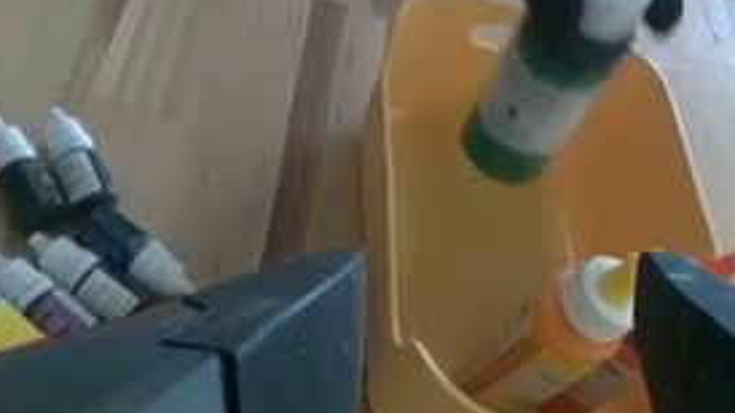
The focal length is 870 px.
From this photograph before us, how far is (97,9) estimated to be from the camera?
1.351ft

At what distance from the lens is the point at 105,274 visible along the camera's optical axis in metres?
0.329

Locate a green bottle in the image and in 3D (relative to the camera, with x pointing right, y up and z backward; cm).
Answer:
(553, 54), at (5.7, 4.6, -25.8)

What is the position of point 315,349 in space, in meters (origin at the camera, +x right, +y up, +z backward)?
(-0.005, -0.013, -0.084)

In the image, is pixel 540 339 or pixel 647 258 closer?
pixel 647 258

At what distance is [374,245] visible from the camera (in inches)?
13.88

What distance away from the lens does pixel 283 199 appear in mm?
395

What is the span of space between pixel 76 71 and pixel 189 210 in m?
0.082

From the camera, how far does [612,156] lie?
16.96 inches

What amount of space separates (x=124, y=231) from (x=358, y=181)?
118 millimetres

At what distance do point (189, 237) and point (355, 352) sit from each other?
0.911ft

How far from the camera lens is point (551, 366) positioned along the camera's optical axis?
0.323m

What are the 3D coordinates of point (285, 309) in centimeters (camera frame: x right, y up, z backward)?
(-0.7, -0.9, -8.2)

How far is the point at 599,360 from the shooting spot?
0.316 meters

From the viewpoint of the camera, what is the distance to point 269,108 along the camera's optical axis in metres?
0.419

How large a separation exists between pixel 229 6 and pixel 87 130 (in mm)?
108

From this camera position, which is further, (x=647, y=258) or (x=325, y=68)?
(x=325, y=68)

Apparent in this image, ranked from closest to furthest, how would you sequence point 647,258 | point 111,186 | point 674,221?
point 647,258
point 111,186
point 674,221
